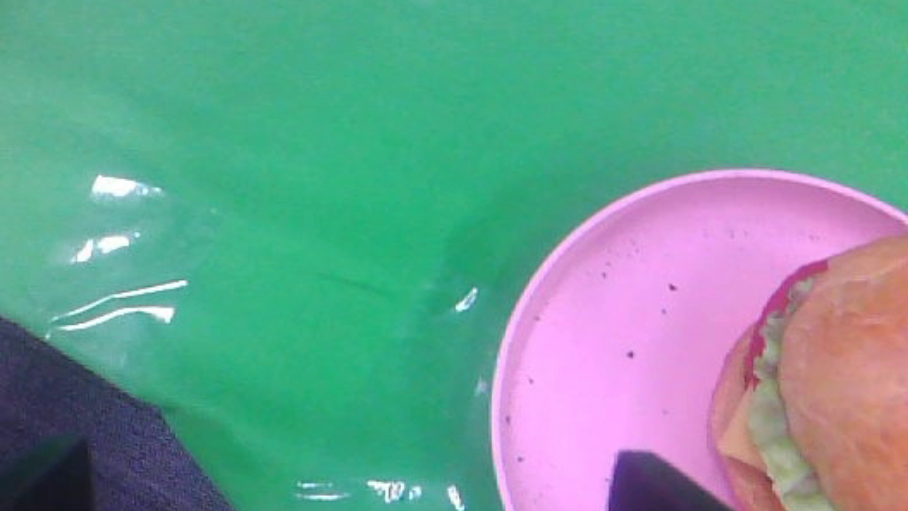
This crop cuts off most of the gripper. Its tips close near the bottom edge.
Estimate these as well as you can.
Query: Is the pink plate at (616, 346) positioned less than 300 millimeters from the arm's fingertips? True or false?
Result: True.
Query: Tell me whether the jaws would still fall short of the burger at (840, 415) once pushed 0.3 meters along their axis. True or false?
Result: False.
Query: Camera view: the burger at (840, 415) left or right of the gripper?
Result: Pretty sure it's right.
